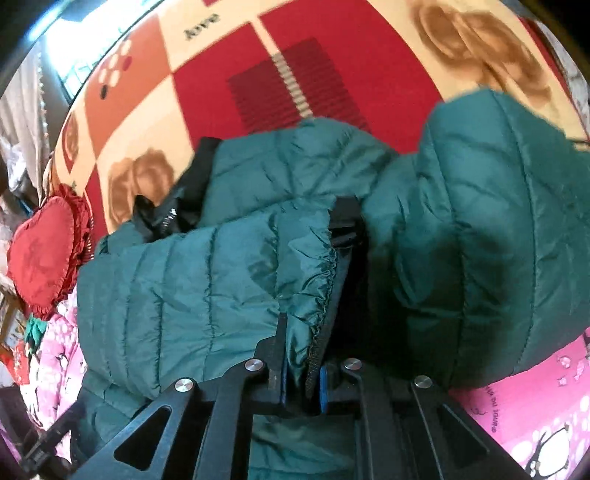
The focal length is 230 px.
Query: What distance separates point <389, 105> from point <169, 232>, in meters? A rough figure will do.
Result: 0.27 meters
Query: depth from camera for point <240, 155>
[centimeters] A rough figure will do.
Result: 20 centimeters
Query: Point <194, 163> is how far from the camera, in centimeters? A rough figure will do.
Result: 21 centimeters
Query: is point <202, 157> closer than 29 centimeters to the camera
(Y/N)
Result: Y
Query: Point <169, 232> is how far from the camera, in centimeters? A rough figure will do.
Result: 23 centimeters
